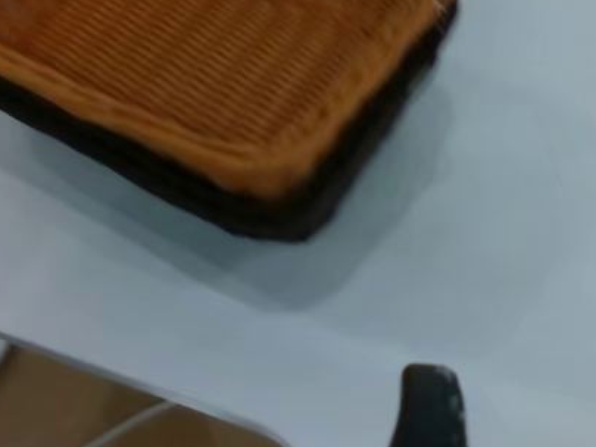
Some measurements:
> Estimate the true distance between point x=405, y=359 and the brown basket at x=178, y=13. Answer in cm. Answer in JSON.
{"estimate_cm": 27.3}
> depth from camera for the brown basket at x=178, y=13
Answer in cm. Answer in JSON.
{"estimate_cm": 59.5}
> Estimate the real-world distance between point x=87, y=119 and point x=50, y=308. Answer in cm. Answer in JSON.
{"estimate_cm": 13.0}
> Tell me the distance from the viewpoint to point x=3, y=74. Answer in cm. Answer in JSON.
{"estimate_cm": 48.2}
> Along the viewing direction, how far away is point x=405, y=359? Answer in cm. Answer in JSON.
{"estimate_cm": 50.3}
> Point x=139, y=303 — depth? Answer in cm. Answer in JSON.
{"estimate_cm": 53.5}
> How far away from the viewer does point x=504, y=415 sit? Answer in cm. Answer in JSON.
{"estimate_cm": 48.2}
> Estimate depth: point x=96, y=122. Answer in cm. Answer in JSON.
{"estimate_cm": 47.1}
